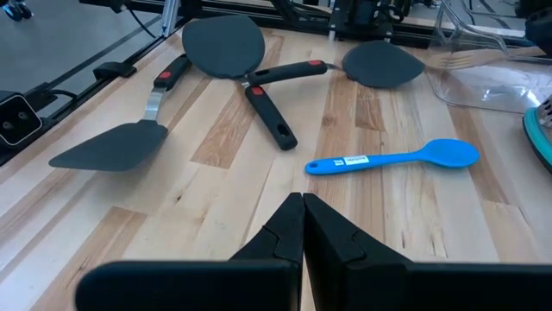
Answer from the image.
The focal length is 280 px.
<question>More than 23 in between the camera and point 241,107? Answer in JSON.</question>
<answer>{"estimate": false}</answer>
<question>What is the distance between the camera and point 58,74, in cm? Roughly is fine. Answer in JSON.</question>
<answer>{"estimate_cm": 197}</answer>
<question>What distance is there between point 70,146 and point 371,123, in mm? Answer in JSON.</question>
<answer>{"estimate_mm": 368}</answer>
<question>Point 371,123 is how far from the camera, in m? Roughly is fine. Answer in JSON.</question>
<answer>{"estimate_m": 0.37}</answer>
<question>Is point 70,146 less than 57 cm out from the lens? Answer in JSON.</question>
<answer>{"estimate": true}</answer>
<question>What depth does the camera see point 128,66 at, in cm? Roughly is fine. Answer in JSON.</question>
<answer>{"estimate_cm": 44}</answer>
